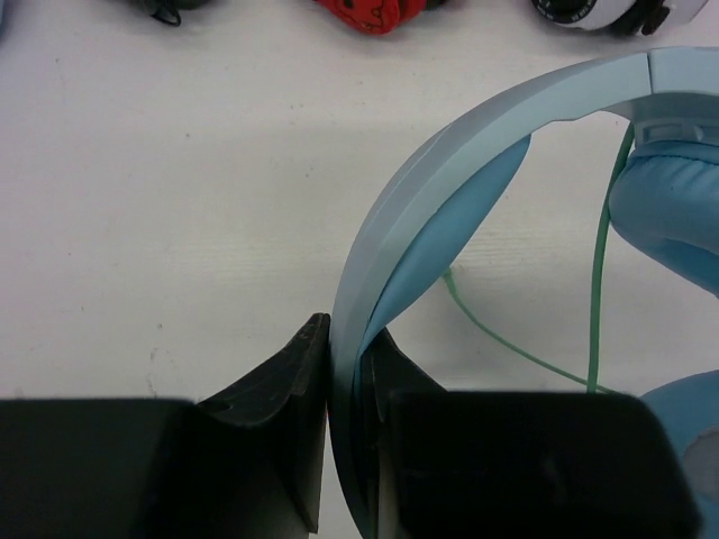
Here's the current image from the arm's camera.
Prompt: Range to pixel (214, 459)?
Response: 4.6 centimeters.

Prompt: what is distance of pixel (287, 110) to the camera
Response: 35.5 centimeters.

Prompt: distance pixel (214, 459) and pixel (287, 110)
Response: 34.7 centimeters.

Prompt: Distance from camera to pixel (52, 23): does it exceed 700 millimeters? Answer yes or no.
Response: No.

